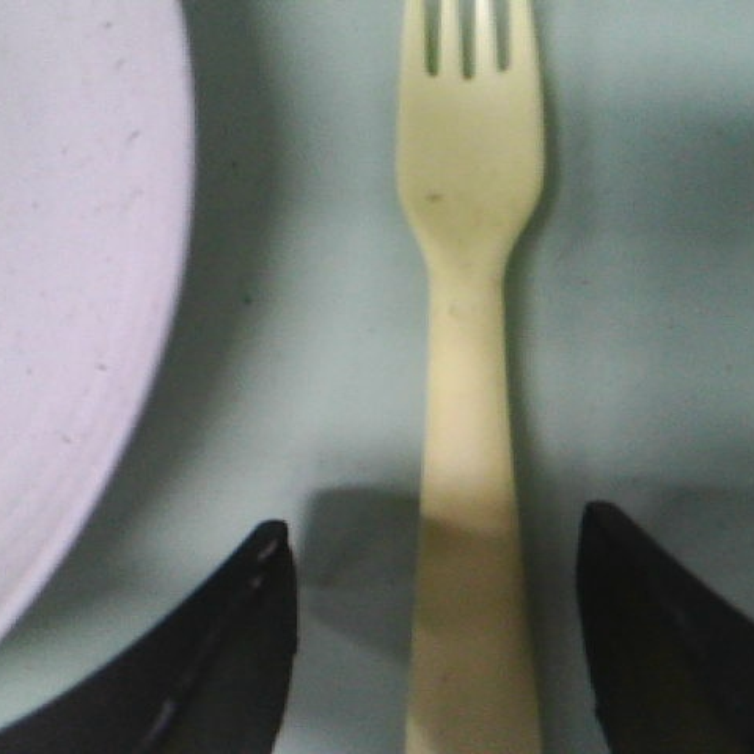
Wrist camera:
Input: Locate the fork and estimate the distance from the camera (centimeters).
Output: (472, 393), 12.6 centimetres
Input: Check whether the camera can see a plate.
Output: yes
